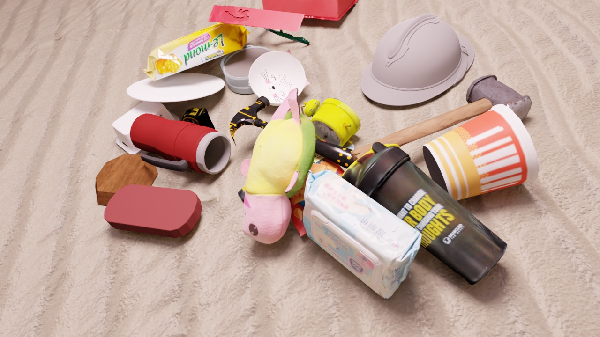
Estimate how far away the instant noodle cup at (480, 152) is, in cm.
64.1
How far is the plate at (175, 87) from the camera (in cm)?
94.9
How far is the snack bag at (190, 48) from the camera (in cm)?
99.2
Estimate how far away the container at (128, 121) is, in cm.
91.4
